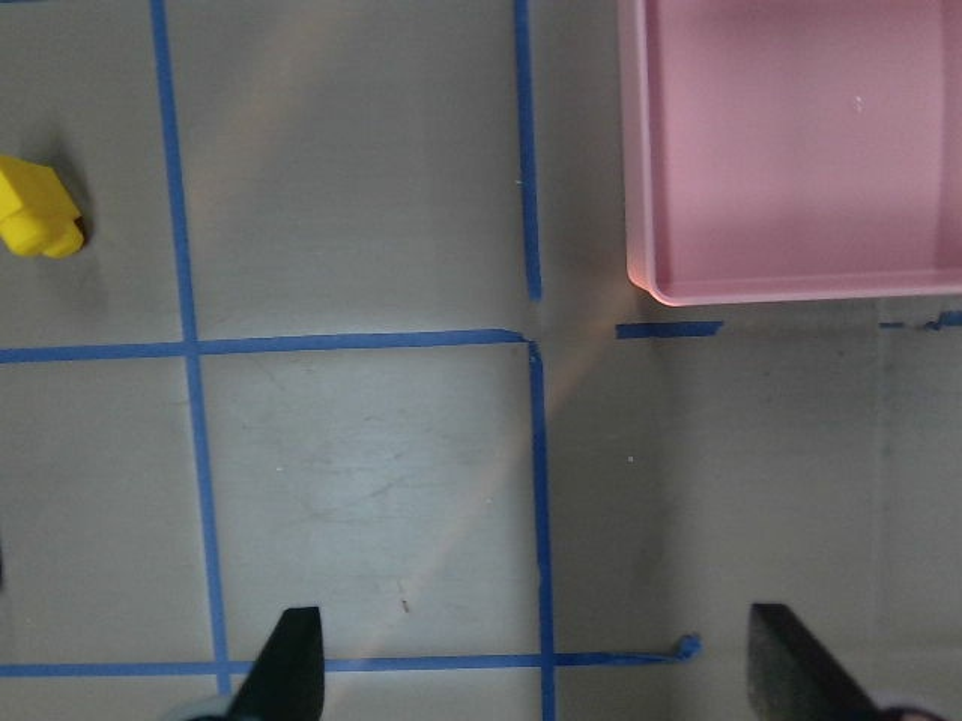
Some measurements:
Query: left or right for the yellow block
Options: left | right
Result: left
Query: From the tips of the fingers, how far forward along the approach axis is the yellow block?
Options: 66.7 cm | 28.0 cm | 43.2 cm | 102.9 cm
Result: 28.0 cm
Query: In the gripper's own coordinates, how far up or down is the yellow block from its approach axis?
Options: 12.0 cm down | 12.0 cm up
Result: 12.0 cm up
